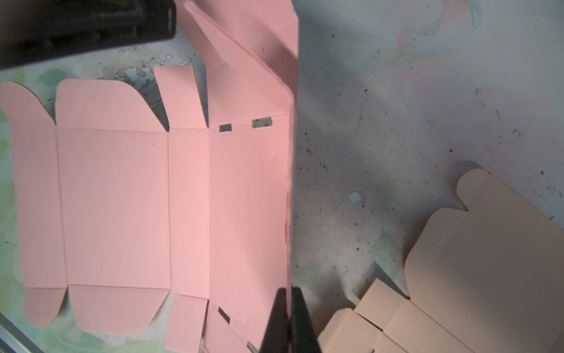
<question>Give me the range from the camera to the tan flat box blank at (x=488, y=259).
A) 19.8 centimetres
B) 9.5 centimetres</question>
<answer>A</answer>
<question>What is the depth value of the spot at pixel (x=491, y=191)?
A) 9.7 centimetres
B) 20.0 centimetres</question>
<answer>B</answer>
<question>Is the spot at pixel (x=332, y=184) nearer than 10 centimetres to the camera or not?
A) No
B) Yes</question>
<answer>A</answer>
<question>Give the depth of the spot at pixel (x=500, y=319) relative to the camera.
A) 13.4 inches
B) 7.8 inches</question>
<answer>B</answer>
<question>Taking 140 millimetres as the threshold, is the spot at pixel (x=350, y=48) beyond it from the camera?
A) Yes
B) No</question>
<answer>A</answer>
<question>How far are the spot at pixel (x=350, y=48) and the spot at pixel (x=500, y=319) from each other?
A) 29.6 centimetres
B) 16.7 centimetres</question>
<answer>A</answer>
